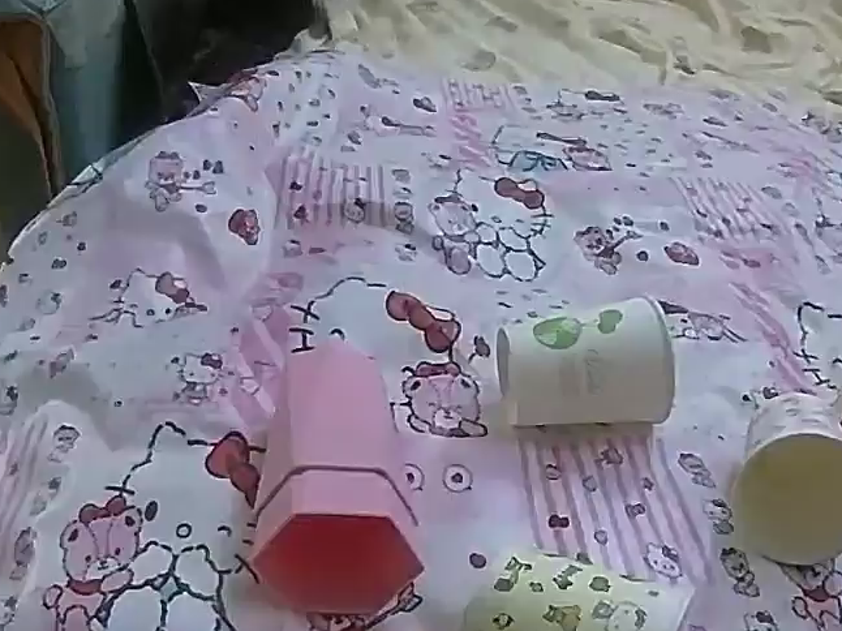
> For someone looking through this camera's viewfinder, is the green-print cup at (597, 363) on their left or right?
Right.
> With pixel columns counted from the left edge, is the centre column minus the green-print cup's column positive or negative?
Negative.
